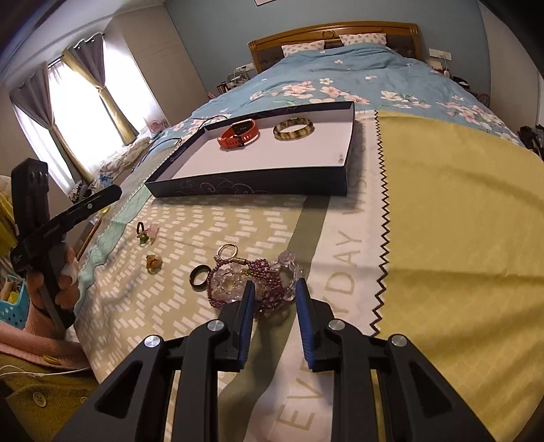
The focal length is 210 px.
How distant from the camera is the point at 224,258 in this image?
176mm

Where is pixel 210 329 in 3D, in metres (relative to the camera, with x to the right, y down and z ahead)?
(-0.024, 0.035, 0.070)

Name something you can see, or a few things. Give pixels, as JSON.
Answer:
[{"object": "purple bead necklace", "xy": [273, 281]}]

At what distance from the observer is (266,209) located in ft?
0.652

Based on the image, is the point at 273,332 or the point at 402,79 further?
the point at 402,79

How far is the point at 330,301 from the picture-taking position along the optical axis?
12.4 cm

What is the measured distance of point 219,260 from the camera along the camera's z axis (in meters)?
0.174

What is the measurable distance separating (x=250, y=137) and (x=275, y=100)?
0.394 meters

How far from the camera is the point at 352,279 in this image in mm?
128

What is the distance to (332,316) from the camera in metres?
0.082

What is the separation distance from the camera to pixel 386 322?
10.2 cm

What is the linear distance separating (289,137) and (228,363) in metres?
0.282

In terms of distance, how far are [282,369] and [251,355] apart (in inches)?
0.88

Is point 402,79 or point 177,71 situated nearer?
point 402,79

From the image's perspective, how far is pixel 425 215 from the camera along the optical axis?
0.136m

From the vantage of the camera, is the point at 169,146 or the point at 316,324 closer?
the point at 316,324

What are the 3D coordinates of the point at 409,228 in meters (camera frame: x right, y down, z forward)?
(0.105, -0.006, 0.136)

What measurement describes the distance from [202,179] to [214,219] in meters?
0.053
